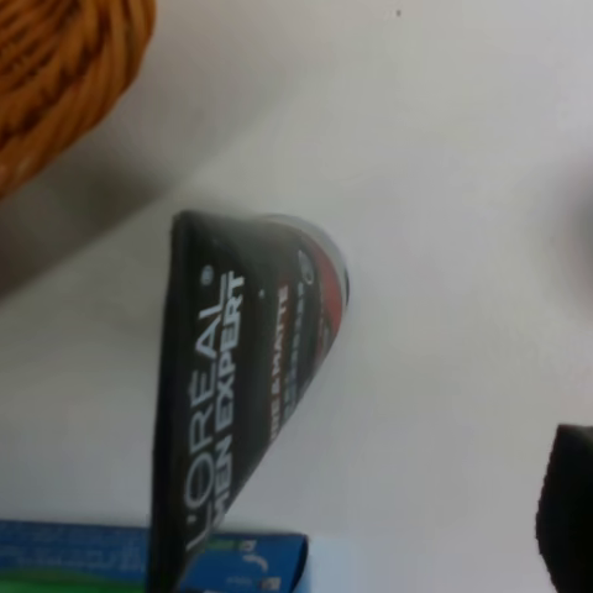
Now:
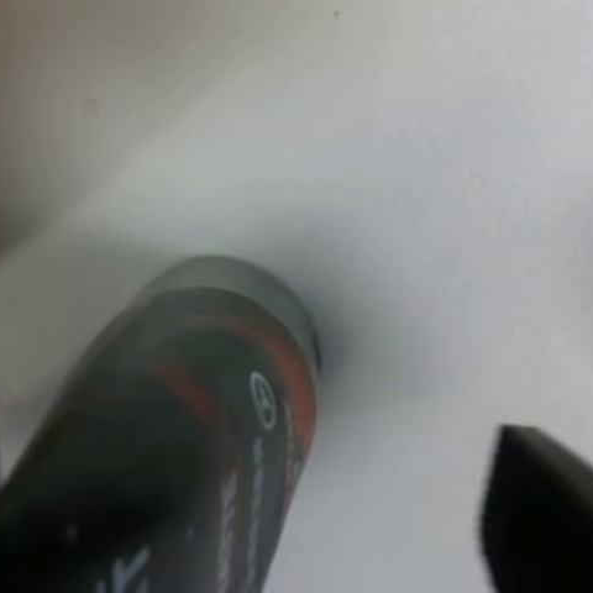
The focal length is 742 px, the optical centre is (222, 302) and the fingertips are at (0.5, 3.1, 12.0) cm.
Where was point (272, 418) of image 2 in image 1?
[311, 280]
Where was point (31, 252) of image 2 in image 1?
[153, 211]
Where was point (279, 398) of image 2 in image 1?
[316, 275]
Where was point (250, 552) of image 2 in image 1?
[293, 356]
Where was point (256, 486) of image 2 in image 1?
[299, 311]
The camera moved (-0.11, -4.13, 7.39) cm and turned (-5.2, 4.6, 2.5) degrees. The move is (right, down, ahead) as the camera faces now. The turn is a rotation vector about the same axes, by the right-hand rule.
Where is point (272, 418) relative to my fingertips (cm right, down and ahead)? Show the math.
Match in image 1: (311, 280)
Lens distortion: small
Corrected for the turn = (311, 280) rotated by (5.2, -4.6, -2.5) degrees = (249, 210)
Disparity in y = 210 - 418 = -208 px
Pixels from centre = 210 - 302 = -92 px
Depth = (focal length × move down - pixels from centre × move ahead) / disparity = (742 × (-4.13) - (-92) × 7.39) / (-208) = (-3064.46 - (-679.88)) / (-208) = -2384.58 / (-208) = 11.5 cm
Right of the camera = (x - centre x) × depth / focal length = (272 - 222) × 11.5 / 742 = 0.8 cm
Down from the camera = (y - centre y) × depth / focal length = (418 - 302) × 11.5 / 742 = 1.8 cm
Offset = (right, down, depth) - fingertips = (0.8, 1.8, 11.5) - (0.5, 3.1, 12.0) = (0.3, -1.3, -0.5) cm
Between the fingers? maybe
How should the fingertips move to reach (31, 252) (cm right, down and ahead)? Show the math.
Match in image 1: (153, 211)
Lens distortion: small
Corrected for the turn = (153, 211) rotated by (5.2, -4.6, -2.5) degrees = (85, 145)
Disparity in y = 145 - 252 = -107 px
Pixels from centre = 145 - 302 = -157 px
Depth = (focal length × move down - pixels from centre × move ahead) / disparity = (742 × (-4.13) - (-157) × 7.39) / (-107) = (-3064.46 - (-1160.23)) / (-107) = -1904.23 / (-107) = 17.8 cm
Right of the camera = (x - centre x) × depth / focal length = (31 - 222) × 17.8 / 742 = -4.6 cm
Down from the camera = (y - centre y) × depth / focal length = (252 - 302) × 17.8 / 742 = -1.2 cm
Offset = (right, down, depth) - fingertips = (-4.6, -1.2, 17.8) - (0.5, 3.1, 12.0) = (-5.1, -4.3, 5.8) cm
Between the fingers? no
